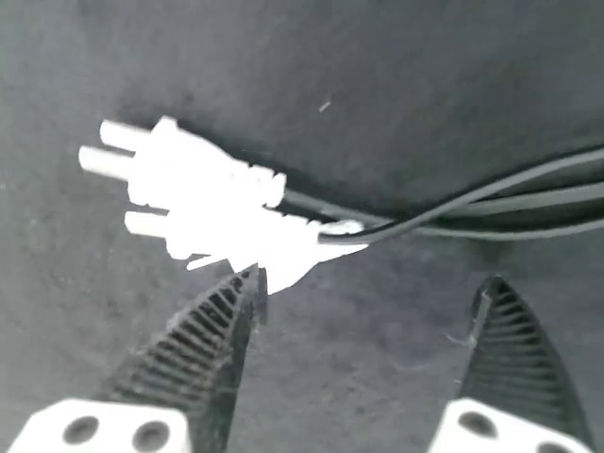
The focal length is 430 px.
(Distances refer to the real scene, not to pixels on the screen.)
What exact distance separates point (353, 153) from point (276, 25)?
4.0cm

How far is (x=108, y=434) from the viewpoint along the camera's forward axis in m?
0.071

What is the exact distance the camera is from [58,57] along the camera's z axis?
0.405 ft

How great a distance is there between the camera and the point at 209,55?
0.385ft

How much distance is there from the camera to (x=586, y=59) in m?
0.105

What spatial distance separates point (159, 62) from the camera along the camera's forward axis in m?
0.120

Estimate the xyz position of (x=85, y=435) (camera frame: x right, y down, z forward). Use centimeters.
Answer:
(-3.6, 3.7, 7.4)

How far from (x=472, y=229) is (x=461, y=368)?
0.173ft

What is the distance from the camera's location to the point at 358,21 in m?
0.109

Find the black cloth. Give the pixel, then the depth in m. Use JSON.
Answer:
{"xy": [426, 86], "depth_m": 0.113}

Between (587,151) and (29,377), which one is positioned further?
(29,377)

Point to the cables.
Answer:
(491, 204)

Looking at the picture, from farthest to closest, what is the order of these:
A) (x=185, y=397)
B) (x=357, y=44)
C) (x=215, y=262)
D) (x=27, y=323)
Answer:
(x=27, y=323)
(x=215, y=262)
(x=357, y=44)
(x=185, y=397)

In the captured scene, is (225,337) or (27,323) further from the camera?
(27,323)

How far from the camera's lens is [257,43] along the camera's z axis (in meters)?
0.115

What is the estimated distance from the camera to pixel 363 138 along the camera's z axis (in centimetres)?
12.0

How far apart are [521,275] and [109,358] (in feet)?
0.496

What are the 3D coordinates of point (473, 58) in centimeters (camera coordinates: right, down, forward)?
(4.4, -4.1, 10.9)

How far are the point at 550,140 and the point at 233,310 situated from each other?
93mm
